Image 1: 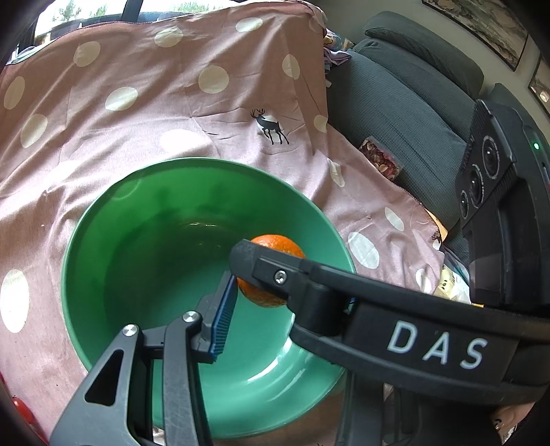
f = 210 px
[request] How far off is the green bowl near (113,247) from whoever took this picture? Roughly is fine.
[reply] ~14cm
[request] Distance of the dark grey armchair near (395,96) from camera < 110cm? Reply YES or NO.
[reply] YES
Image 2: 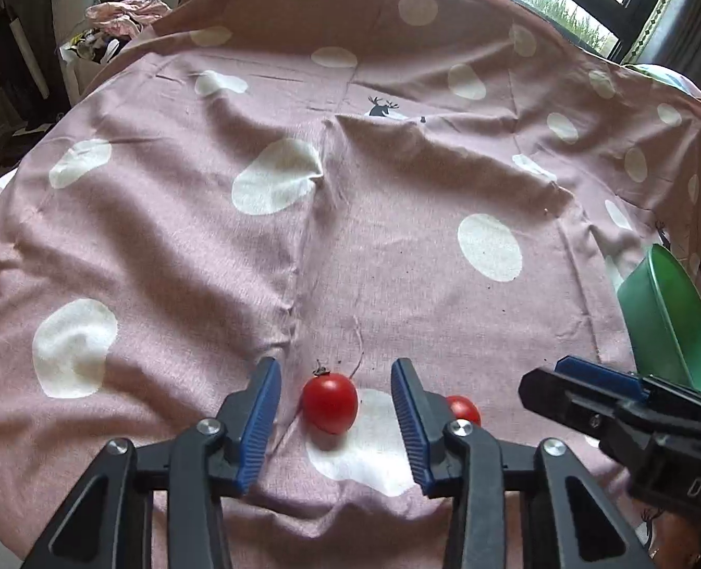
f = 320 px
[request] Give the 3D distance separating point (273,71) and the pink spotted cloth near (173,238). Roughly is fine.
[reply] ~29cm
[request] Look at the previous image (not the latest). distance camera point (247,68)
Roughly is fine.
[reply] ~37cm
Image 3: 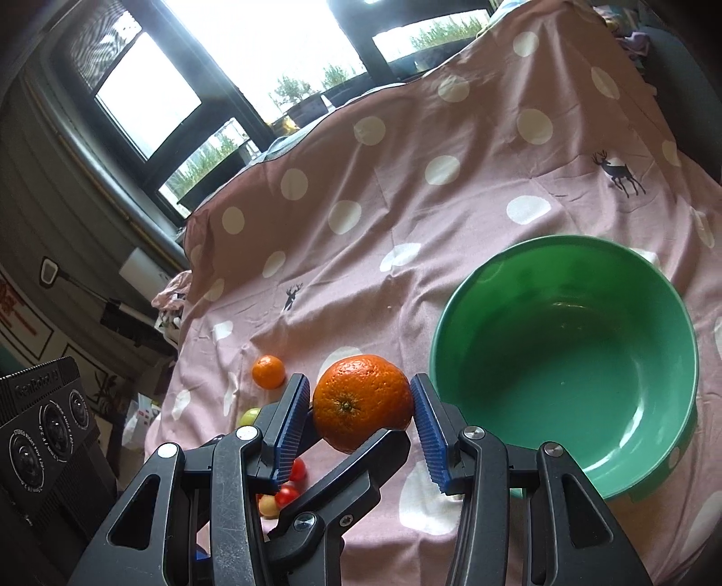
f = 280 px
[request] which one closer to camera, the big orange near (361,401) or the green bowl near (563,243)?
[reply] The big orange
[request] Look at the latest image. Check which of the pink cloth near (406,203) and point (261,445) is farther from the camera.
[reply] The pink cloth near (406,203)
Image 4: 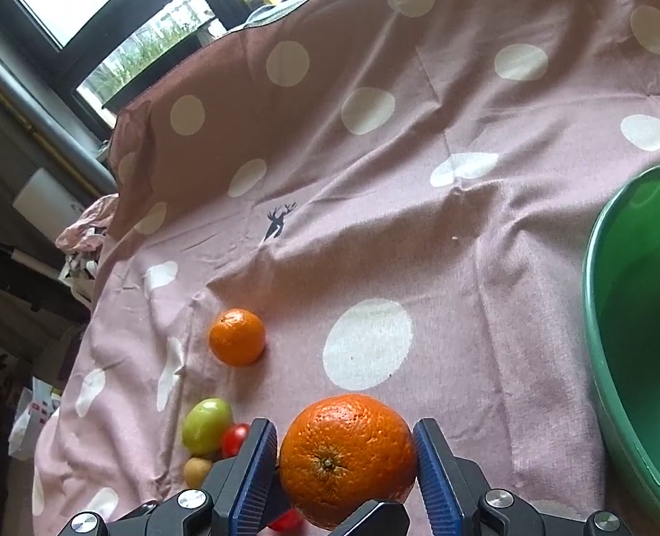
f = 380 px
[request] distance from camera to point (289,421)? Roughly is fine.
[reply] ~25cm
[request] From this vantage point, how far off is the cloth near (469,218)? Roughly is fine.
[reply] ~26cm
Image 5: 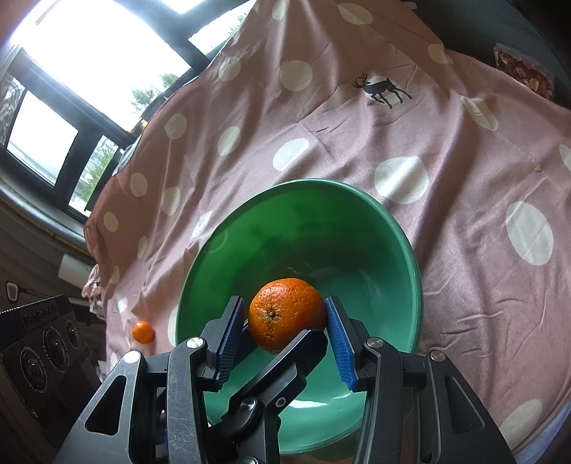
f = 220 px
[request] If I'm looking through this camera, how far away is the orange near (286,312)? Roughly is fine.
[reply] ~10cm
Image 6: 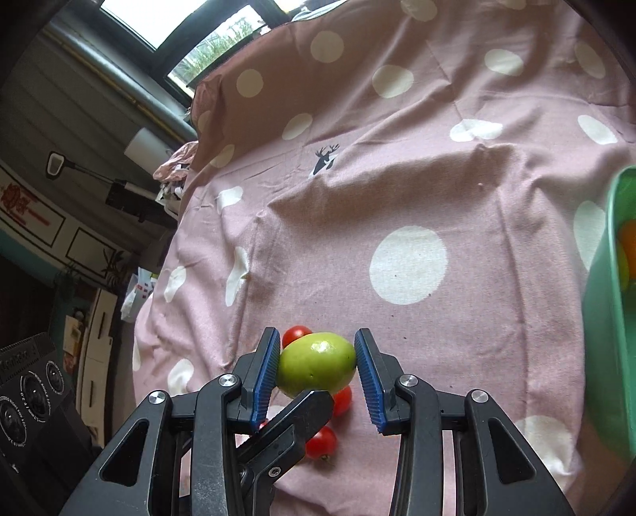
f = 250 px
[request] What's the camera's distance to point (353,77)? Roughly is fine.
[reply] ~32cm
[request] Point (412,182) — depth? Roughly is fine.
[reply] ~20cm
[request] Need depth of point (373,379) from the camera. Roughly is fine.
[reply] ~8cm
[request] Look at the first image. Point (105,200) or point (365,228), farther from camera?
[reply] Point (365,228)
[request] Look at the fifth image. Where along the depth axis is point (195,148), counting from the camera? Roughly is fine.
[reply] ~45cm
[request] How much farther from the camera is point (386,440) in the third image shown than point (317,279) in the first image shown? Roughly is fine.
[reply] 3cm
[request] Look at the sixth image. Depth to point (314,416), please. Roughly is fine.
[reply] ~9cm
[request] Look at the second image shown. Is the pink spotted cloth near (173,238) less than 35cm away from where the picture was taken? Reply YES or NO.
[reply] YES
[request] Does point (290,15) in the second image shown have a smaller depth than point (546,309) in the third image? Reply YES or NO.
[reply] NO
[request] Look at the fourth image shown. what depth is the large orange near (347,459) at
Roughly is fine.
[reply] ~9cm
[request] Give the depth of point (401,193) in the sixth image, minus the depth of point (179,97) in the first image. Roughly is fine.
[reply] -13cm
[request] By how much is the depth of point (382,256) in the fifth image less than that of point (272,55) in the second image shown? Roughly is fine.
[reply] 20cm
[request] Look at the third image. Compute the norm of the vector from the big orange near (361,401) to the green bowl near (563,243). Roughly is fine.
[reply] ~21cm
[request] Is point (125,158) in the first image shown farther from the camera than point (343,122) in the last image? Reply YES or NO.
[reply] NO
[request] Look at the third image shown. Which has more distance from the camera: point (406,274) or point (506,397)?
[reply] Point (406,274)
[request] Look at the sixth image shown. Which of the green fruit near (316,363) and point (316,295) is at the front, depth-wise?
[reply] The green fruit near (316,363)
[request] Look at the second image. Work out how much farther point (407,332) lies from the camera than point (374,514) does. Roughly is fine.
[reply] ~9cm
